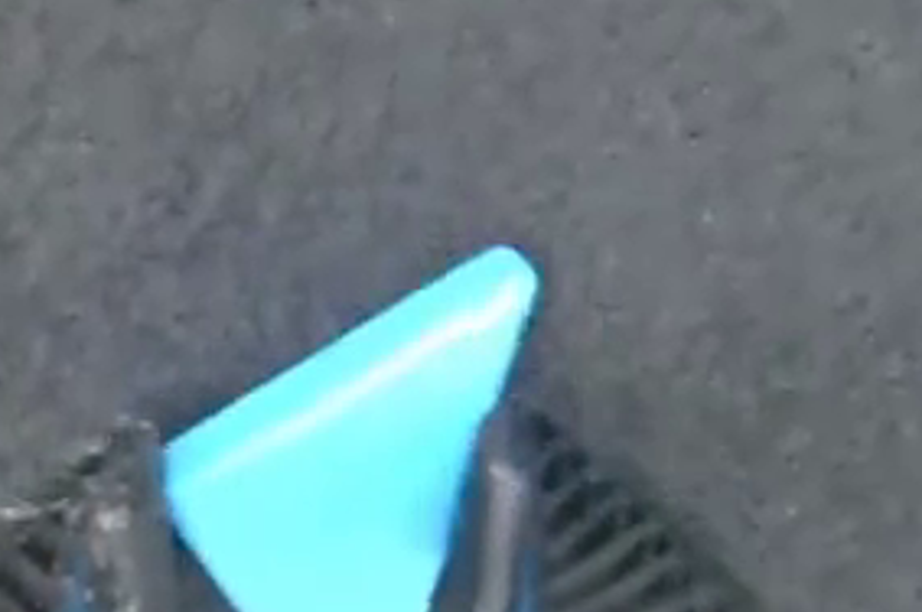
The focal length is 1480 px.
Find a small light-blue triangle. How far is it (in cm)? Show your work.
Pixel: (353, 486)
Opposite edges: (191, 430), (454, 518)
Size in the image = √((454 - 191)² + (518 - 430)²) = 277 px
Physical size ≈ 2.3 cm
Depth = focal length · physical size / size in the image = 1480 · 2.3 / 277 = 12.3 cm
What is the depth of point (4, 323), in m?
0.12
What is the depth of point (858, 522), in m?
0.14
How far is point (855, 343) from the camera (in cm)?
12.9
